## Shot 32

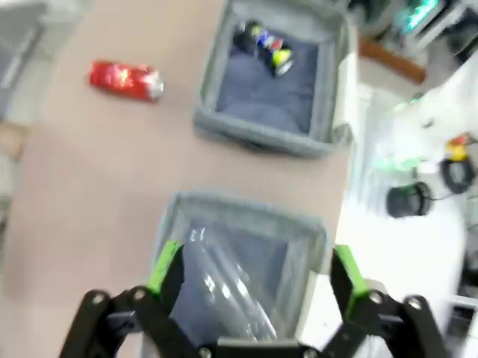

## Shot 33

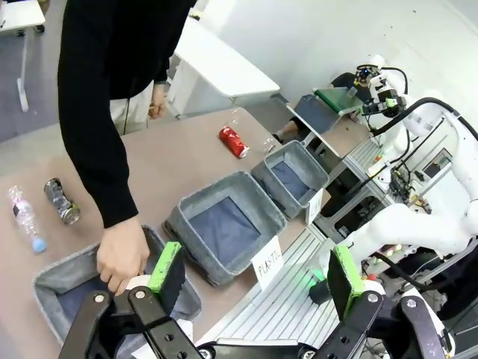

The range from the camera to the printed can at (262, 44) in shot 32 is 42.1cm.
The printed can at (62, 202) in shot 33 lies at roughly 53.2cm from the camera.
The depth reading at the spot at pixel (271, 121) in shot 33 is 311.4cm.
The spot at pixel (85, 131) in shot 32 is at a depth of 41.4cm.
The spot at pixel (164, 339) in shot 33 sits 7.5cm from the camera.
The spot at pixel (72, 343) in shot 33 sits 6.6cm from the camera.
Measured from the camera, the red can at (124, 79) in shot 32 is 38.9cm away.
